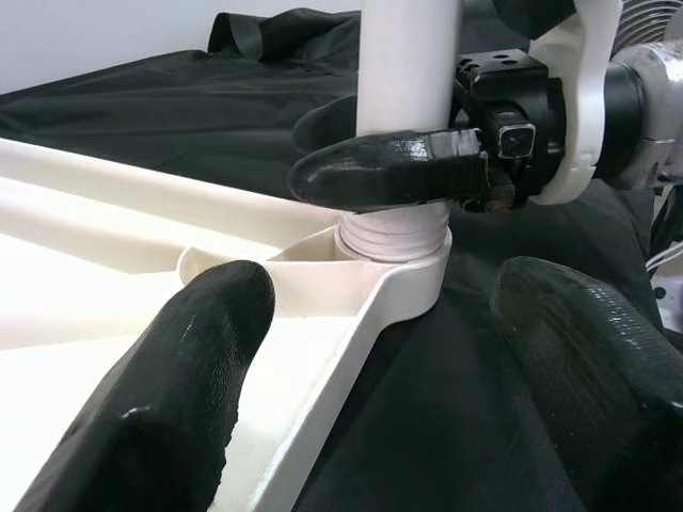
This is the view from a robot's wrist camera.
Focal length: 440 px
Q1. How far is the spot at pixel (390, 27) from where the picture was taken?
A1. roughly 13.6 centimeters

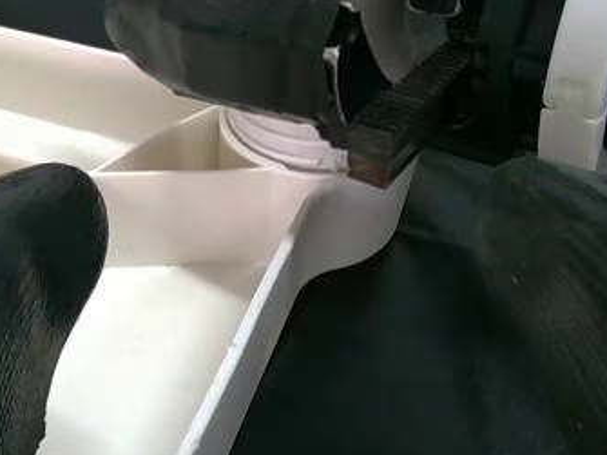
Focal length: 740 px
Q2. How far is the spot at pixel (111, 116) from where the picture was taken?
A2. roughly 19.5 centimeters

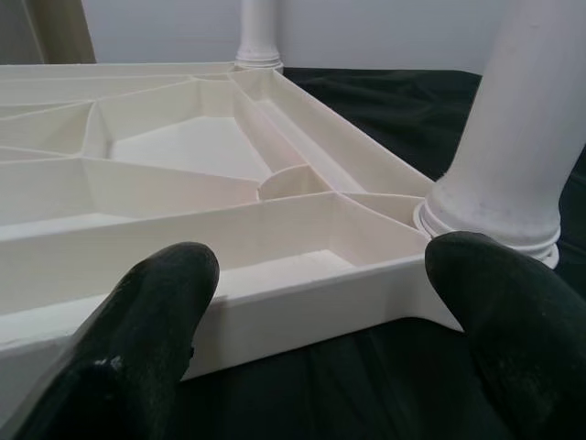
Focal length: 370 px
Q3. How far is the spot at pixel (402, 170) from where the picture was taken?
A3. roughly 18.6 centimeters

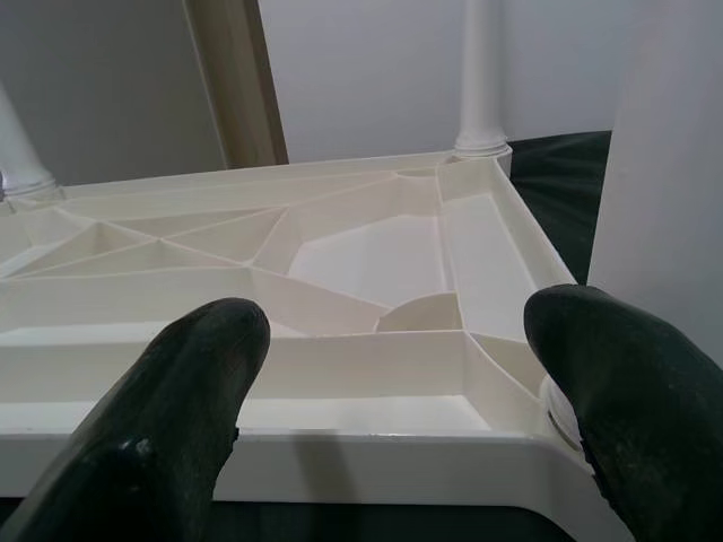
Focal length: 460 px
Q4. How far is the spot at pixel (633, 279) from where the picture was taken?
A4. roughly 9.7 centimeters

